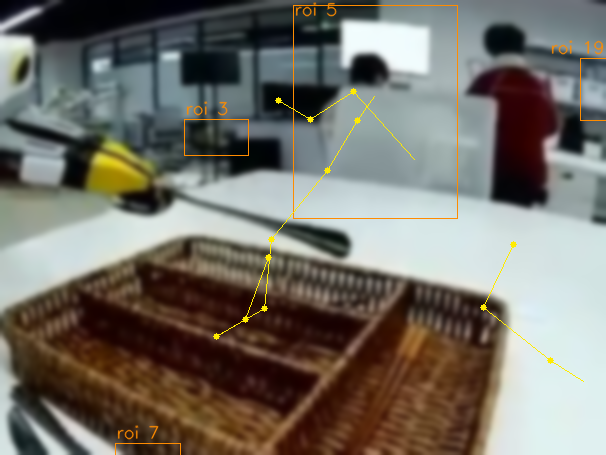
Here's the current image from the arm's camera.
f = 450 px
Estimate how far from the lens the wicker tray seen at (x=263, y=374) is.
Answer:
28.4 cm
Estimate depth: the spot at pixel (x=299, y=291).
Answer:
45.5 cm
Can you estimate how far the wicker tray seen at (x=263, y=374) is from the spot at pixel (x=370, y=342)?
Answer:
8.3 cm
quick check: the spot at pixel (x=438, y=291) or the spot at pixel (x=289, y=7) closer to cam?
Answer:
The spot at pixel (x=438, y=291)
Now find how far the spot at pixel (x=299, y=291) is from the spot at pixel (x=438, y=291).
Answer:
14.1 cm
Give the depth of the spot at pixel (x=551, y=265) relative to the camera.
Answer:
63.6 cm
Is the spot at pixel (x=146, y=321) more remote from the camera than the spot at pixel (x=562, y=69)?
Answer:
Nope
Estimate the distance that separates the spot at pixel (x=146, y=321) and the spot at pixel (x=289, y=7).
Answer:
566.9 cm
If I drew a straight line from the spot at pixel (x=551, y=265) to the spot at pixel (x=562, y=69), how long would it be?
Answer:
414.7 cm
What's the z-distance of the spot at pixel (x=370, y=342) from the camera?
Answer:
31.7 cm
